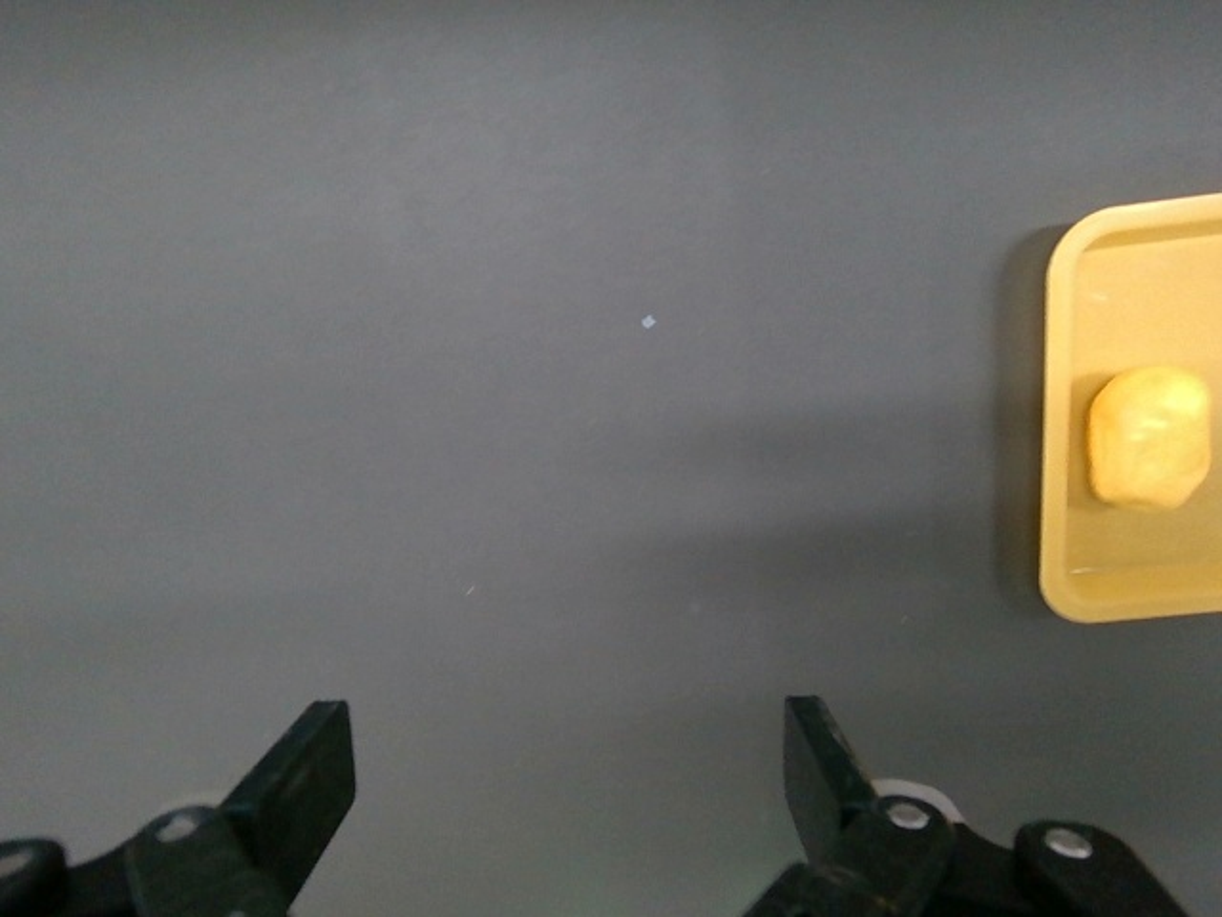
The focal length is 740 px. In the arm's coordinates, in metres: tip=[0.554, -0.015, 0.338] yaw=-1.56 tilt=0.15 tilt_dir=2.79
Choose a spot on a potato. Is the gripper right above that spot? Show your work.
Potato: pixel (1146, 436)
Spot straight below the gripper: (628, 442)
Error right in the image ≈ 0.314 m
Error up in the image ≈ 0.010 m
Image right, in the arm's axes = (cos(yaw), sin(yaw)) = (cos(-1.56), sin(-1.56)) = (0.011, -1.000)
Image up, in the arm's axes = (-sin(yaw), cos(yaw)) = (1.000, 0.011)
Move = error right × image right + error up × image up = 0.314 × (0.011, -1.000) + 0.010 × (1.000, 0.011) = (0.013, -0.314) m
Goal = tip + move = (0.554, -0.015) + (0.013, -0.314) = (0.567, -0.329) m
Length of the move = √(0.013² + (-0.314)²) = 0.314 m
Lined up (within 0.02 m)? 0.314 ≥ 0.02, so no
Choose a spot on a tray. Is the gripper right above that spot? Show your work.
Tray: pixel (1070, 383)
Spot straight below the gripper: (628, 442)
Error right in the image ≈ 0.274 m
Error up in the image ≈ 0.040 m
Image right, in the arm's axes = (cos(yaw), sin(yaw)) = (cos(-1.56), sin(-1.56)) = (0.011, -1.000)
Image up, in the arm's axes = (-sin(yaw), cos(yaw)) = (1.000, 0.011)
Move = error right × image right + error up × image up = 0.274 × (0.011, -1.000) + 0.040 × (1.000, 0.011) = (0.043, -0.274) m
Goal = tip + move = (0.554, -0.015) + (0.043, -0.274) = (0.597, -0.289) m
Length of the move = √(0.043² + (-0.274)²) = 0.277 m
Lined up (within 0.02 m)? 0.277 ≥ 0.02, so no
